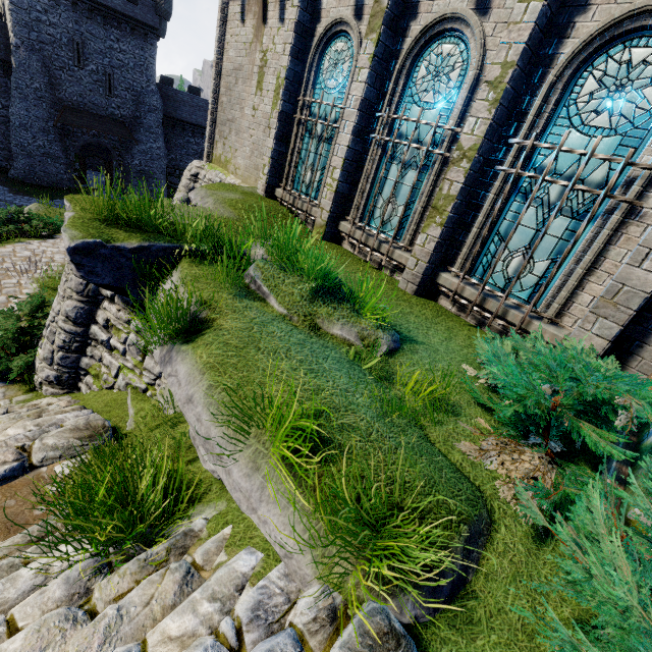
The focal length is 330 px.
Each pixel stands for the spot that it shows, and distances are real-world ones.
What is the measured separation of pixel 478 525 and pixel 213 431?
240 centimetres

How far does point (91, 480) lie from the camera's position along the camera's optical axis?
297 centimetres

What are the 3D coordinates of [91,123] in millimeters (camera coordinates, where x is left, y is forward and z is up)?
(20810, 28891, 17921)

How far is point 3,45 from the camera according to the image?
25844 mm

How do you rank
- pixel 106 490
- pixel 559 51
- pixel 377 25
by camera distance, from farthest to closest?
pixel 377 25 > pixel 559 51 > pixel 106 490

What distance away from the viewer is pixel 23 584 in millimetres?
2725

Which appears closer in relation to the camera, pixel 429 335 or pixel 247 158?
pixel 429 335

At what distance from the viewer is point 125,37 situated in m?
28.0

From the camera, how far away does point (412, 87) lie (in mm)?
6582

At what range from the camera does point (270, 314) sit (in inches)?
175

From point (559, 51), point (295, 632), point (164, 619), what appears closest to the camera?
point (295, 632)

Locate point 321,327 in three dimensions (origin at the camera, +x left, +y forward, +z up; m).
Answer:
(0.06, 4.60, -0.02)

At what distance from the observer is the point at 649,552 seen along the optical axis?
5.93 feet

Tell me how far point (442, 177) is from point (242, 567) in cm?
669

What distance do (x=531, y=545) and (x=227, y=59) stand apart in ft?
48.7

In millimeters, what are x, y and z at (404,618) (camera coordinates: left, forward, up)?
(-524, 2162, -1943)

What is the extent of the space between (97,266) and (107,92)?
3533cm

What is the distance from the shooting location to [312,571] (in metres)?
2.37

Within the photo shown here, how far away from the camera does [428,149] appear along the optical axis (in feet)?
20.2

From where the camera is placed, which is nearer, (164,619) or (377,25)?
(164,619)

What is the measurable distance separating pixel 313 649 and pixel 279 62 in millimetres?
11225

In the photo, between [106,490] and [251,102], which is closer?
[106,490]

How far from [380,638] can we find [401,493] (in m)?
0.85
